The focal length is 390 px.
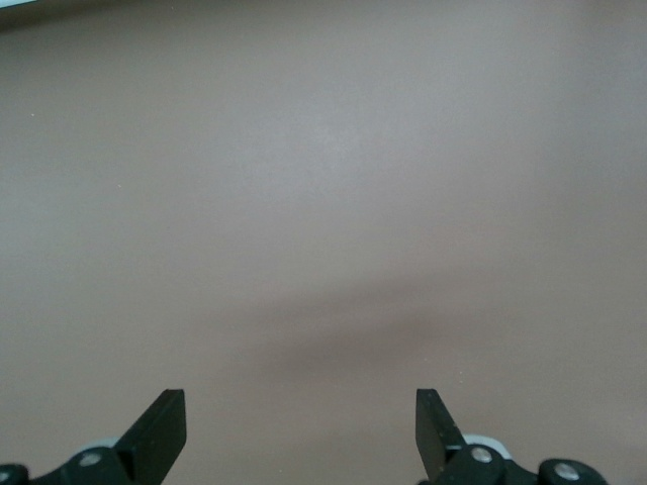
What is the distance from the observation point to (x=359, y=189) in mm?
598

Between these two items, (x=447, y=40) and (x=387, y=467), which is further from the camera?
(x=387, y=467)

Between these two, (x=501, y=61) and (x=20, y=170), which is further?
(x=20, y=170)

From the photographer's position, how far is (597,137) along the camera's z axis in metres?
0.577

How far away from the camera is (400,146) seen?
1.927 feet

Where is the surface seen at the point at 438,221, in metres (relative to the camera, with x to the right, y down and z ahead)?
(0.171, -0.039, 0.600)

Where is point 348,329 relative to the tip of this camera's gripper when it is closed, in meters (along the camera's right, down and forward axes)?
(0.045, 0.070, 0.462)

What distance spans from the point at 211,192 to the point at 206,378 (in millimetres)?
304

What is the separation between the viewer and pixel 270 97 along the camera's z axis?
0.584 m

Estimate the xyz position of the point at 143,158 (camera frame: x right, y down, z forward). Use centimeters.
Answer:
(-28.3, -13.7, 60.1)

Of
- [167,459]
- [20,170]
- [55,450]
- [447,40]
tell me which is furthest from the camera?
[55,450]

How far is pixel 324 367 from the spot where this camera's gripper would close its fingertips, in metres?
0.489

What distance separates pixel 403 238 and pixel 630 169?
0.352 m

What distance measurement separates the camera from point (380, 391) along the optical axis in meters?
0.637

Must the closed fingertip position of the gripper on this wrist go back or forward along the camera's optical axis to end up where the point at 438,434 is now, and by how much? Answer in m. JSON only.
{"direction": "back", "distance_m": 0.048}

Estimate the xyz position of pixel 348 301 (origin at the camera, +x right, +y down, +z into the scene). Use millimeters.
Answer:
(34, 86, 620)

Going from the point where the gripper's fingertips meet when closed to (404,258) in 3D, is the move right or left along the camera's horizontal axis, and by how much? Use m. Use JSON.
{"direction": "right", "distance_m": 0.132}

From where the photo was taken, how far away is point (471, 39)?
565mm

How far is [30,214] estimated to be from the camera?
2.021 feet

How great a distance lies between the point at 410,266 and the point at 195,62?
44.8cm

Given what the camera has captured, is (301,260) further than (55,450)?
No

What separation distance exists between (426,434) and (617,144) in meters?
0.631

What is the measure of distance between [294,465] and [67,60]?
736 millimetres

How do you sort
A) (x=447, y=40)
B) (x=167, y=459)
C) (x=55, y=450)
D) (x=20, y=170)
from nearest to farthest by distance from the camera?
(x=167, y=459)
(x=447, y=40)
(x=20, y=170)
(x=55, y=450)

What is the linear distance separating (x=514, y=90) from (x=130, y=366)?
74.1 cm

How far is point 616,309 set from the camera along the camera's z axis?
0.608 metres

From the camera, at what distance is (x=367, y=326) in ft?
2.049
